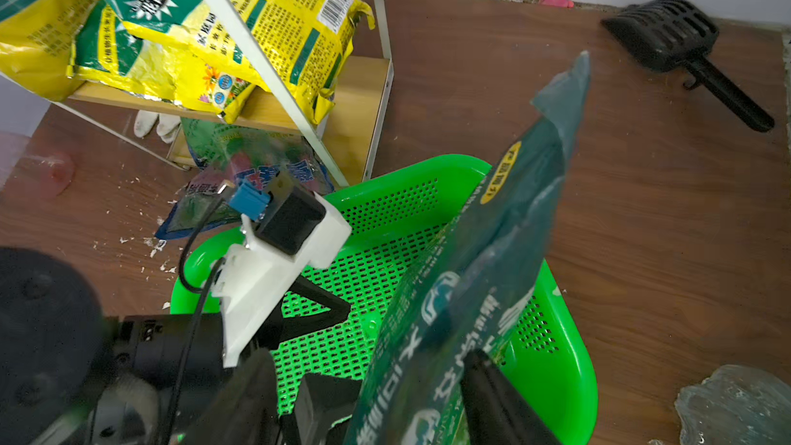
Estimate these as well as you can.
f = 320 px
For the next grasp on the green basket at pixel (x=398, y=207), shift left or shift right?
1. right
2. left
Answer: 1
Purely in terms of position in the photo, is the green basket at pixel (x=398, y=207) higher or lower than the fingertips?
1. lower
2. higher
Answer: 2
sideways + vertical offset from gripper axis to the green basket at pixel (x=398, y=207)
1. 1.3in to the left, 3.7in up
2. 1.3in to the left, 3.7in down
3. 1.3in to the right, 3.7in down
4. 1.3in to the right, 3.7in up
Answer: 3
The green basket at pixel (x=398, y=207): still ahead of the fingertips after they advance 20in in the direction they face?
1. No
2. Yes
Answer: 1
